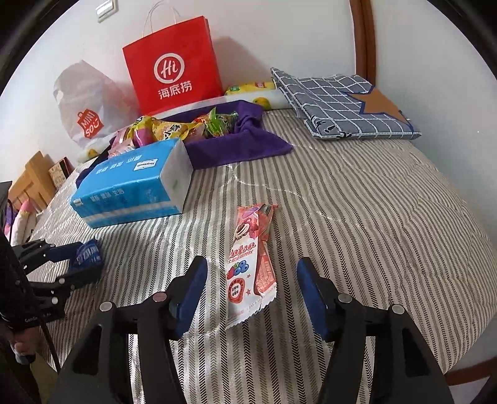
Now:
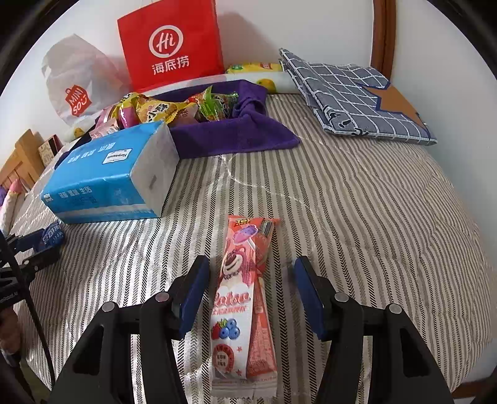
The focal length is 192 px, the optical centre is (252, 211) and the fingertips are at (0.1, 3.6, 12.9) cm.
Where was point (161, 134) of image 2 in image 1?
[179, 148]
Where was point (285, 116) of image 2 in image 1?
[279, 129]
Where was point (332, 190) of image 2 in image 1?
[321, 183]
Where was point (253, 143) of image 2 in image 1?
[253, 152]
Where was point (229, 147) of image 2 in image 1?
[234, 156]
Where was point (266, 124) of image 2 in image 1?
[263, 136]
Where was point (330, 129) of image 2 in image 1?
[318, 135]
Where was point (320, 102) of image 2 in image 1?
[308, 113]
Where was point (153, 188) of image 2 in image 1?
[175, 190]
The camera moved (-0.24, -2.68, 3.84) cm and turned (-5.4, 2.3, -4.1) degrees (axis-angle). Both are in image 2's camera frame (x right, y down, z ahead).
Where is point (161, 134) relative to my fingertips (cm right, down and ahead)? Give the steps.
Match in image 1: (179, 148)
Lens distortion: too large to triangulate
Depth ~ 15.3 cm
Right of the camera ~ -8.4 cm
Down from the camera ~ -7.1 cm
From the fingertips = (right, down, depth) - fingertips = (-8.4, -7.1, 15.3) - (0.1, 3.6, 12.9) = (-8.5, -10.7, 2.4) cm
Would closing now pinch that exact spot? no
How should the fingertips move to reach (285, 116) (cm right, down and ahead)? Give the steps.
Match in image 1: (279, 129)
Lens distortion: too large to triangulate
Depth ~ 26.5 cm
Right of the camera ~ 5.1 cm
Down from the camera ~ -14.5 cm
From the fingertips = (right, down, depth) - fingertips = (5.1, -14.5, 26.5) - (0.1, 3.6, 12.9) = (5.0, -18.1, 13.6) cm
Would closing now pinch that exact spot? no
